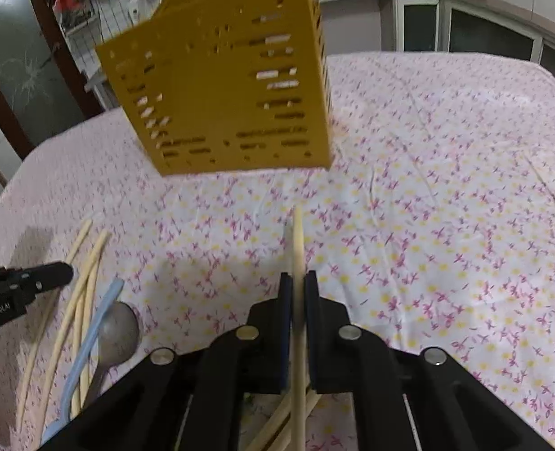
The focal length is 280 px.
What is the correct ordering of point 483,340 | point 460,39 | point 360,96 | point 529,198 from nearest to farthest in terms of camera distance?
point 483,340 < point 529,198 < point 360,96 < point 460,39

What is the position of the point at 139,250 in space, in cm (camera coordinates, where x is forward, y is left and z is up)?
(18.0, 9.8, -1.9)

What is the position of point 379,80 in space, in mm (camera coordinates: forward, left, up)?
(247, -106, 151)

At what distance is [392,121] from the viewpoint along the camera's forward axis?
203 millimetres

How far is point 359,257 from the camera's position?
141 millimetres

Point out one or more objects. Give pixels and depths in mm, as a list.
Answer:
- yellow slotted utensil holder [224,92]: 154 mm
- metal spoon [118,335]: 135 mm
- blue-handled utensil [93,335]: 139 mm

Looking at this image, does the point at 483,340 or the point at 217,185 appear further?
the point at 217,185

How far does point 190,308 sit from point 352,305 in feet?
0.287

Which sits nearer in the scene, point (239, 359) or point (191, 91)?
point (239, 359)

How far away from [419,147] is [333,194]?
0.256 feet

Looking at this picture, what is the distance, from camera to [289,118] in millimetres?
163

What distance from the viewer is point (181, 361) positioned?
7.0cm

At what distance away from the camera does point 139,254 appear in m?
0.178

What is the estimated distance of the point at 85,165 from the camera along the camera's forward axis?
28.1cm

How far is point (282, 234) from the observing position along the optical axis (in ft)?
0.533

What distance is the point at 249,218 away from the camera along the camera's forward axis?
0.175 meters

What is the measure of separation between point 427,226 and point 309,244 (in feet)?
0.226

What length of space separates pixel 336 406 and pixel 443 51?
4.885ft
